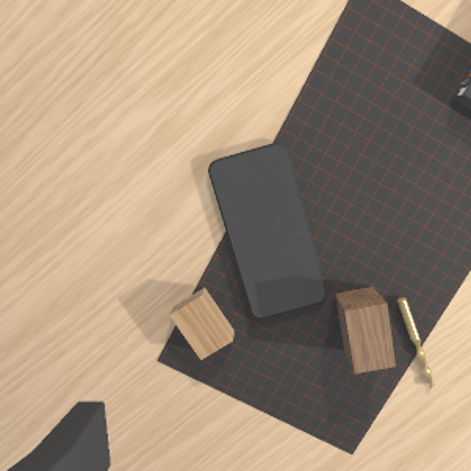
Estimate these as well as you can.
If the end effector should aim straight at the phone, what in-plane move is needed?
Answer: Left by 1.3 centimetres; up by 0.2 centimetres.
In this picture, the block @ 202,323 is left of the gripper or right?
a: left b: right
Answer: a: left
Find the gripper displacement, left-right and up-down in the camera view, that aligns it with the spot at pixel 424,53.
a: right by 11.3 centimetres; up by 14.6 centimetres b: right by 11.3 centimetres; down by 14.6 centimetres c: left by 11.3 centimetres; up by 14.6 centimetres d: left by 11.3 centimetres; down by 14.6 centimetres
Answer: a: right by 11.3 centimetres; up by 14.6 centimetres
